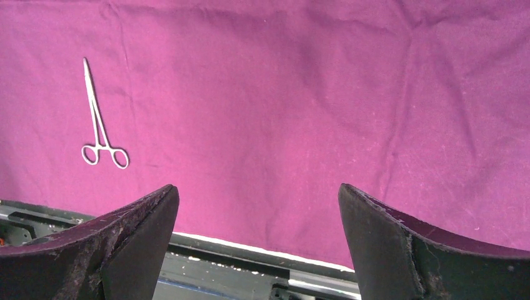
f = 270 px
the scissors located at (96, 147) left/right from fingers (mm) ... left by 221
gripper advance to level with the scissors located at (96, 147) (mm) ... 156
